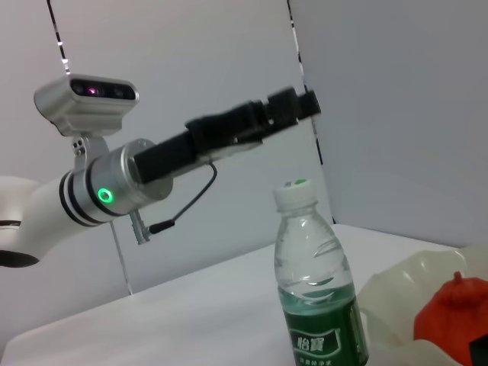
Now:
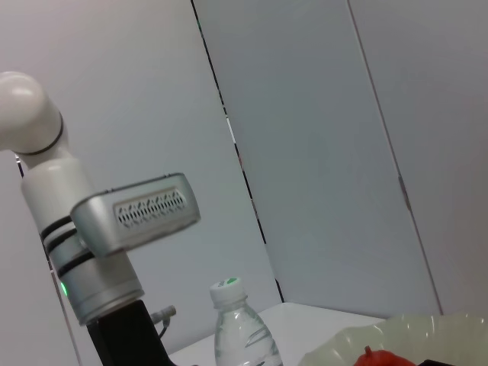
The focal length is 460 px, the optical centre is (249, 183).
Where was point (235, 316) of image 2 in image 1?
[302, 224]
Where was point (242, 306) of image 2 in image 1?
[309, 213]
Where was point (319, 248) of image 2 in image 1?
[386, 168]
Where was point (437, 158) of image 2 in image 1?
out of view
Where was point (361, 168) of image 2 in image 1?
[453, 73]
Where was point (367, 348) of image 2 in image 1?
[457, 273]
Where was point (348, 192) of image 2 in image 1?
[431, 102]
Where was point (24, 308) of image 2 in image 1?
hidden
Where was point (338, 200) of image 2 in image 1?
[416, 113]
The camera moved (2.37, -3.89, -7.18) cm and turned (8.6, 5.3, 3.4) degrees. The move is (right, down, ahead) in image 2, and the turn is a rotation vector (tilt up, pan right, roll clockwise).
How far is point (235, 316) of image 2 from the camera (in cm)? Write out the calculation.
Match in image 1: (302, 224)
Lens distortion: small
Corrected for the turn = (302, 224) rotated by (-8.6, -5.3, -3.4) degrees = (264, 293)
Disparity in x = 264 - 235 = 29 px
Pixels from centre = 264 - 249 = 15 px
Depth = (focal length * move right - pixels from centre * move ahead) / disparity = (460 * 2.37 - 15 * (-7.18)) / 29 = (1090.2 - (-107.7)) / 29 = 1197.9 / 29 = 41.3 cm
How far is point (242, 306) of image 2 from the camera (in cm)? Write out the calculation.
Match in image 1: (309, 213)
Lens distortion: small
Corrected for the turn = (309, 213) rotated by (-8.6, -5.3, -3.4) degrees = (271, 281)
Disparity in x = 271 - 242 = 29 px
Pixels from centre = 271 - 249 = 22 px
Depth = (focal length * move right - pixels from centre * move ahead) / disparity = (460 * 2.37 - 22 * (-7.18)) / 29 = (1090.2 - (-157.96)) / 29 = 1248.16 / 29 = 43.0 cm
